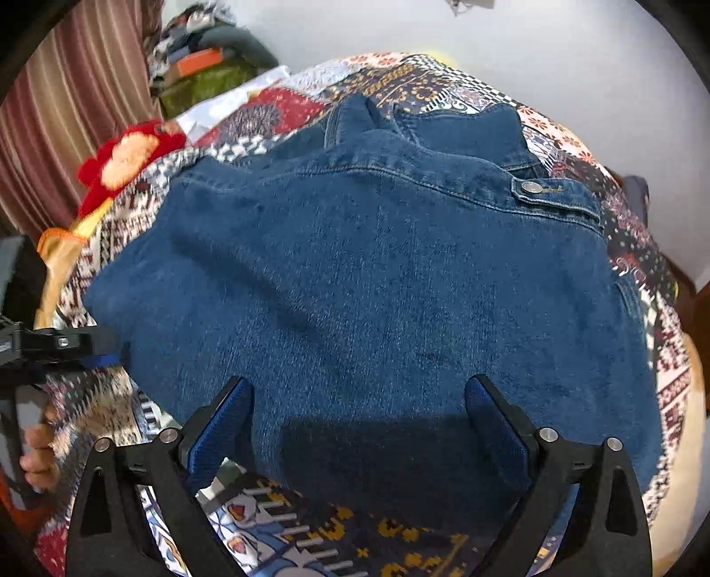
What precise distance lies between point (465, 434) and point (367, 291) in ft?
0.260

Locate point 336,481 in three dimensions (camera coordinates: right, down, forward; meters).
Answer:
(-0.009, 0.077, 0.096)

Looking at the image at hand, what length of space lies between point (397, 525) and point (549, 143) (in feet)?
1.742

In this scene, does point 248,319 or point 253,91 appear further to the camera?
point 253,91

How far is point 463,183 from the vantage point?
155 millimetres

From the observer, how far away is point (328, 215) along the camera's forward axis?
0.145 metres

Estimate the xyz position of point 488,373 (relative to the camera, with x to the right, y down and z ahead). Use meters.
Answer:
(0.060, 0.033, 0.111)

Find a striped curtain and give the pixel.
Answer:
[67,111]

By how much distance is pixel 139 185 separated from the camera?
25.8cm

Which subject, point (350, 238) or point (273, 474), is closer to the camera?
point (273, 474)

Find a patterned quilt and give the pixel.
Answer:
[311,537]

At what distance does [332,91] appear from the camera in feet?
1.233

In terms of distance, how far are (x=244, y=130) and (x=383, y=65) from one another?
300mm

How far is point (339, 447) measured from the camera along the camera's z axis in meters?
0.101

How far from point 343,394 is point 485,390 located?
58mm

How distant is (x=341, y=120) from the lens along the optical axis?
200mm

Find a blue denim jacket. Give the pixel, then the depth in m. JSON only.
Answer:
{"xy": [377, 284], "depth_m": 0.131}

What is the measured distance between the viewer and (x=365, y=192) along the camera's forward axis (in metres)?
0.149

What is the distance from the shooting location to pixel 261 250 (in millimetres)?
142

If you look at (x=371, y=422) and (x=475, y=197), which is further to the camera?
(x=475, y=197)
